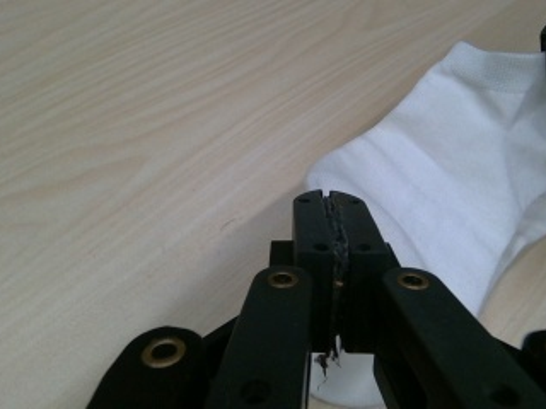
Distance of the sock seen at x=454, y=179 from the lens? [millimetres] 163 millimetres.
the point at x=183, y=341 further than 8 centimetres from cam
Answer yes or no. no
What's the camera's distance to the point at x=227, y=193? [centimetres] It's roughly 19.4 centimetres from the lens.
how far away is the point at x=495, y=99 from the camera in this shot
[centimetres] It's about 17.2 centimetres away.
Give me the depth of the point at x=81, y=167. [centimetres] Somewhere near 19.4 centimetres.
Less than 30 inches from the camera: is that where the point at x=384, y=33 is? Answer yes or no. yes
